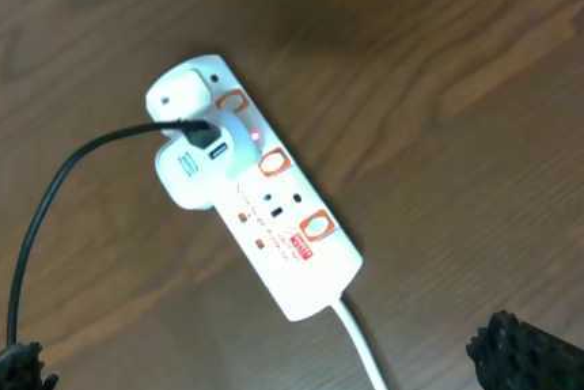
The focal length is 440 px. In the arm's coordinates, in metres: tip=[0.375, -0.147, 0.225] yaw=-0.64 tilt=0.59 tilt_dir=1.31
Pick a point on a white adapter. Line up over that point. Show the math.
White adapter: at (234, 173)
Where the gripper would land: (320, 295)
Offset right in the picture ≈ -0.051 m
Offset up in the picture ≈ 0.079 m
Picture right, in the arm's axes = (cos(yaw), sin(yaw)) = (cos(-0.64), sin(-0.64)) = (0.802, -0.597)
Picture up, in the arm's axes = (-sin(yaw), cos(yaw)) = (0.597, 0.802)
Move = offset right · picture right + offset up · picture up = -0.051 · (0.802, -0.597) + 0.079 · (0.597, 0.802) = (0.006, 0.094) m
Target = tip + move = (0.375, -0.147) + (0.006, 0.094) = (0.381, -0.053) m
Distance to move = √(0.006² + 0.094²) = 0.094 m
Lined up already (within 0.02 m)? 0.094 ≥ 0.02, so no
